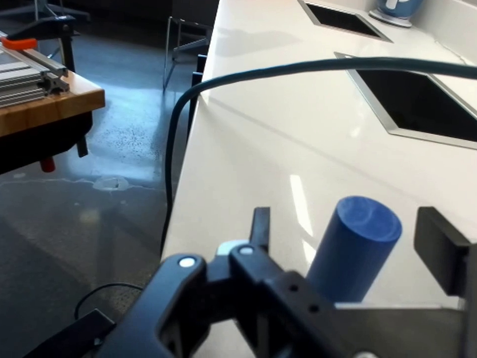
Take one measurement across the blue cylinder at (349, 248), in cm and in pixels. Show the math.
Physical size: about 2.6 cm
Edge pixels: (324, 233), (381, 267)
Size in pixels = sqrt((381 - 324)^2 + (267 - 233)^2) = 66 px
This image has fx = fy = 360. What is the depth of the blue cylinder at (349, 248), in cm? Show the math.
Distance from the camera = focal length * physical size / size in pixels = 360 * 2.6 / 66 = 14.2 cm
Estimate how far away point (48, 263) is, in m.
1.046
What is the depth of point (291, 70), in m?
0.284
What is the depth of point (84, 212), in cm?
123.1
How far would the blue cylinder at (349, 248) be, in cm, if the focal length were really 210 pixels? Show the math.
Distance from the camera = focal length * physical size / size in pixels = 210 * 2.6 / 66 = 8.3 cm
